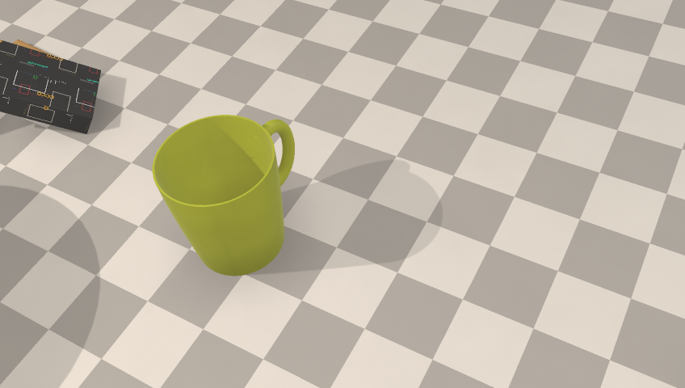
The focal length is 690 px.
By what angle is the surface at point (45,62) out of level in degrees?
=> 33°
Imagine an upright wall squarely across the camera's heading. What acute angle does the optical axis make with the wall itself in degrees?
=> 40°
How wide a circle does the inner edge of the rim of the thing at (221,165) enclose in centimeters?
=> 8.2 centimeters
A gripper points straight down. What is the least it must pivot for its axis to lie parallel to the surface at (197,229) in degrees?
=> 4°
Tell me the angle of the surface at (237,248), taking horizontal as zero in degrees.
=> 85°
